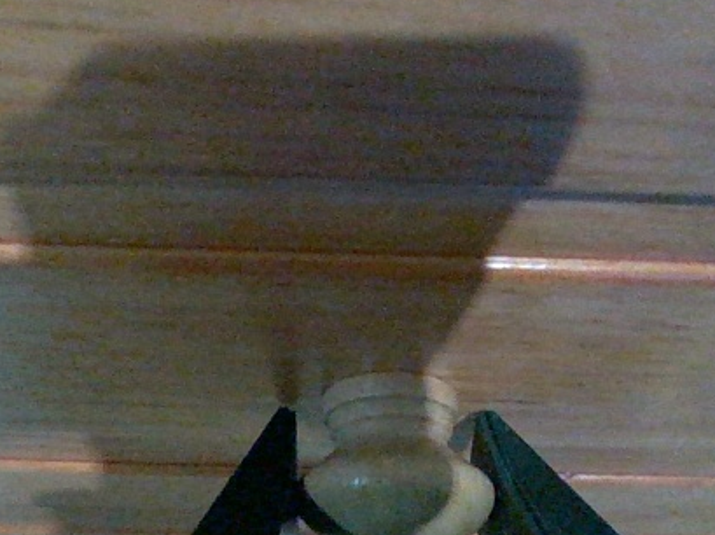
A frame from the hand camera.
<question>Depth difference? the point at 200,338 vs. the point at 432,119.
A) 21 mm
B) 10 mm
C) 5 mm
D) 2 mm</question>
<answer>A</answer>
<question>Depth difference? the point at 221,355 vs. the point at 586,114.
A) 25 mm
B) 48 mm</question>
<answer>A</answer>
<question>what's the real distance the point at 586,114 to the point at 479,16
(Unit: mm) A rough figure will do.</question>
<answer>12 mm</answer>
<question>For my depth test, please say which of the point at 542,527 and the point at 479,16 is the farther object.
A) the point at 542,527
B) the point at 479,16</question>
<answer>A</answer>
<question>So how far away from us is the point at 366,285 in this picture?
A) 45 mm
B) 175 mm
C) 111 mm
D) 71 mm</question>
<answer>D</answer>
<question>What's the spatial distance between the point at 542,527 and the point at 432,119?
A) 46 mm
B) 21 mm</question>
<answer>A</answer>
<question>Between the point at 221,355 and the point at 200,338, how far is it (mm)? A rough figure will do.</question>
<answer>5 mm</answer>
